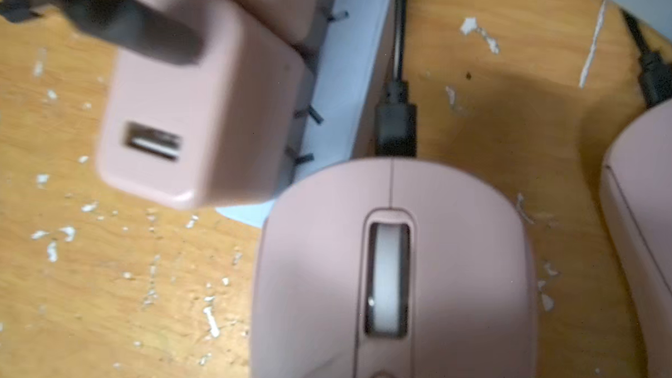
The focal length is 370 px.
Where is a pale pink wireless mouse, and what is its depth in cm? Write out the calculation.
Pixel: (392, 345)
Edges: (251, 338), (535, 338)
Size in pixels = 535 - 251 = 284 px
Actual size: about 5.2 cm
Distance = focal length * actual size / size in pixels = 370 * 5.2 / 284 = 6.8 cm
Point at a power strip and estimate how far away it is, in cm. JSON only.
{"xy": [351, 68], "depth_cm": 11.3}
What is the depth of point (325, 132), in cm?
11.4
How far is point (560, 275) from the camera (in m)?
0.127
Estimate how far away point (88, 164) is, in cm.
16.2
